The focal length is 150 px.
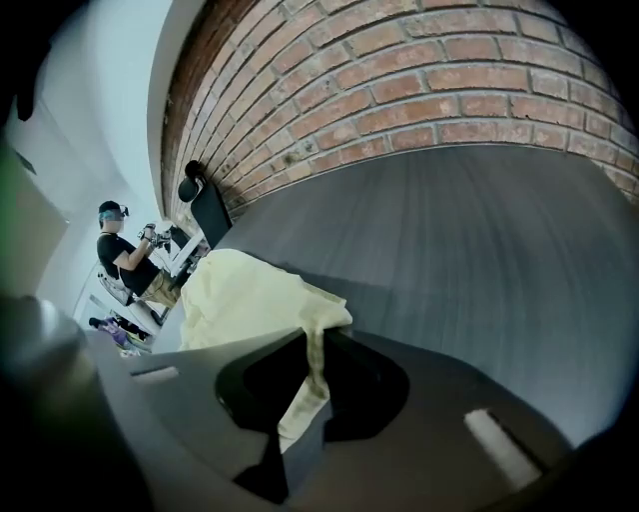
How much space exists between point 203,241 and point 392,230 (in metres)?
1.368

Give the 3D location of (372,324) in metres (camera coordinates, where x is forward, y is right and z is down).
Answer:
(0.123, 0.049, 0.065)

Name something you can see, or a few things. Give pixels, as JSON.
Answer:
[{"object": "seated person", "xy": [124, 263]}]

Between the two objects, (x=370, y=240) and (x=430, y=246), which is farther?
(x=370, y=240)

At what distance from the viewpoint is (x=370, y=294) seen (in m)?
0.142

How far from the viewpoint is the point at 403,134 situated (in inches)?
10.58

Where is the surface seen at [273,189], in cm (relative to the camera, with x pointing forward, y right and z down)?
(61.2, -19.4, -27.1)

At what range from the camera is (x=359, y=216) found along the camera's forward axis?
0.228 m

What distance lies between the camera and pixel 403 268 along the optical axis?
5.56 inches

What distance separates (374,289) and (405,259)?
1.84 inches

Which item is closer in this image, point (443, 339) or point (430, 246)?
point (443, 339)

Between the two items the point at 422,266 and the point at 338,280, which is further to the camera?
the point at 338,280

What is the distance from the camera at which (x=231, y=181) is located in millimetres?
678

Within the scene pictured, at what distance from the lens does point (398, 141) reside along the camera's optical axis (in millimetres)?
287

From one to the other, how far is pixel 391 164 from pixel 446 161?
0.116m

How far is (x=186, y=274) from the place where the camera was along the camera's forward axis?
2.816ft

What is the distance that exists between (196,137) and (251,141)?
0.377m

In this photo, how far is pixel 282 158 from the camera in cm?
46.6
